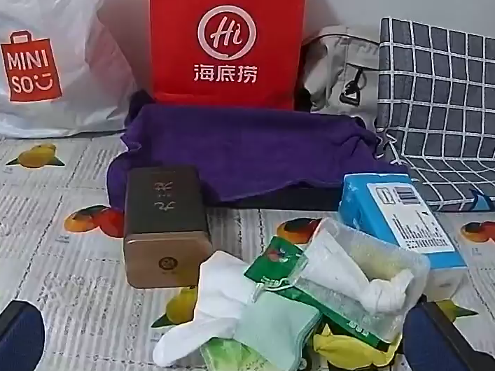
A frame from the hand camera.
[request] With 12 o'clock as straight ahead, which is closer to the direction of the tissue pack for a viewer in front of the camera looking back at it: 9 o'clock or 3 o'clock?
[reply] 9 o'clock
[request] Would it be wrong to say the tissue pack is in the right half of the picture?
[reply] no
